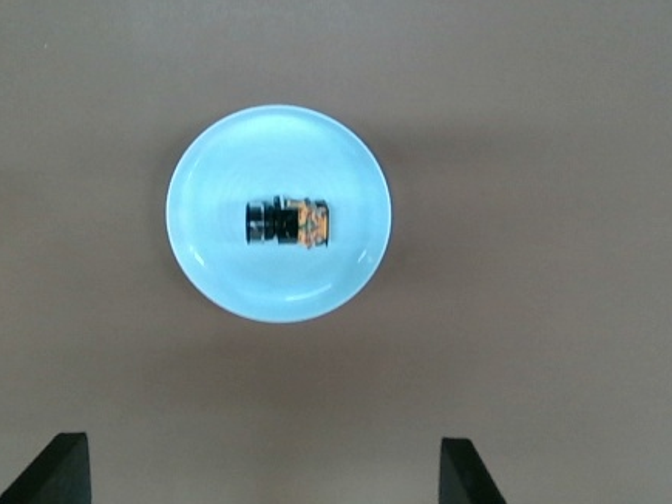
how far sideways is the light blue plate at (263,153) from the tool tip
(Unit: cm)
left by 2.4cm
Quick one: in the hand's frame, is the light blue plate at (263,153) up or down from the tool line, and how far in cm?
up by 8.7cm
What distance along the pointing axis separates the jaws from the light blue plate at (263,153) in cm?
34.5cm
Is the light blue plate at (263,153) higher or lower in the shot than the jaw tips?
higher
